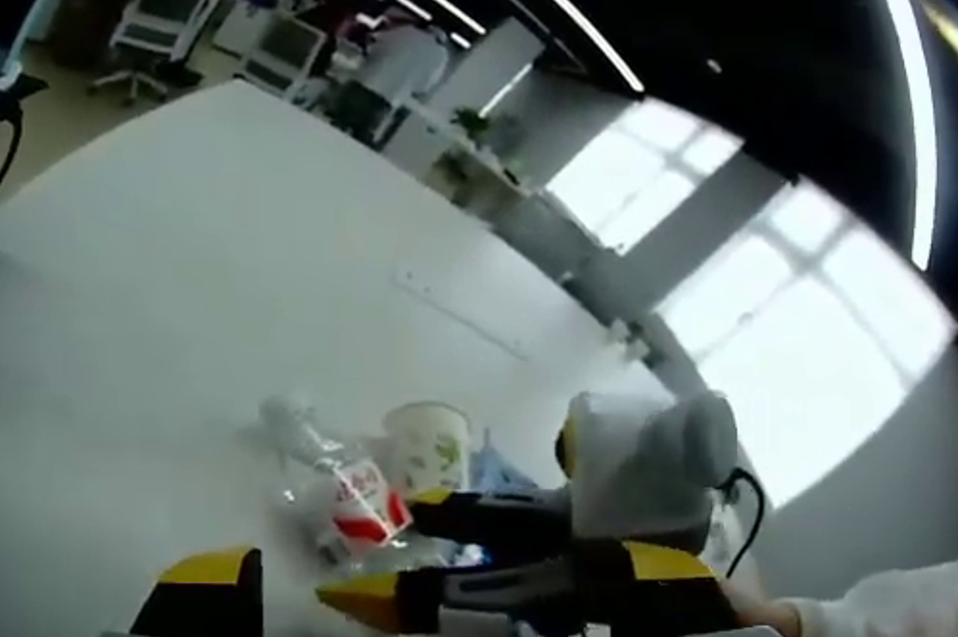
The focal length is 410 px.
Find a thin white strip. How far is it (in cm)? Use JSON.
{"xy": [480, 31], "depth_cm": 403.8}
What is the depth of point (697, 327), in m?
2.442
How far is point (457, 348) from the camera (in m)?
0.539
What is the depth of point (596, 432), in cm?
14.9
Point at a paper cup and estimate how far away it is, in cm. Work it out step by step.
Position in the image: (429, 432)
Opposite edges: (392, 453), (468, 442)
Size in pixels = sqrt((468 - 392)^2 + (453 - 442)^2) = 77 px
Real size: about 5.9 cm
Distance from the camera = focal length * real size / size in pixels = 410 * 5.9 / 77 = 31.4 cm
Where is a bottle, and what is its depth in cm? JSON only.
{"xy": [369, 515], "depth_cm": 21.9}
